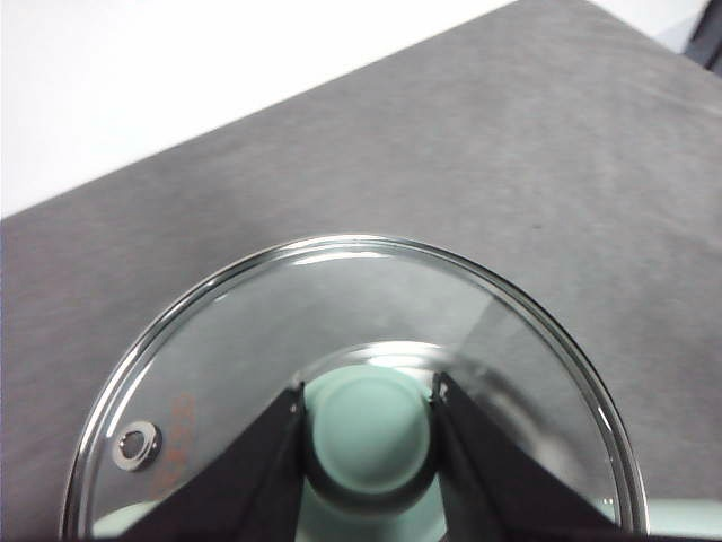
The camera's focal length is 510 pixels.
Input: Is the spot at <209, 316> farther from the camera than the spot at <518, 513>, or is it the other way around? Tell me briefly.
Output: My answer is the spot at <209, 316>.
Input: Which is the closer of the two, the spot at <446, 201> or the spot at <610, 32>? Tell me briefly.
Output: The spot at <446, 201> is nearer the lens.
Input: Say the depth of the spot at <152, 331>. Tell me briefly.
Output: I'd estimate 0.159 m.
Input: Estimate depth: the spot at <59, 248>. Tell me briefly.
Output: It's about 0.447 m away.
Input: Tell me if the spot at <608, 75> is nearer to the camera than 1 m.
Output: yes
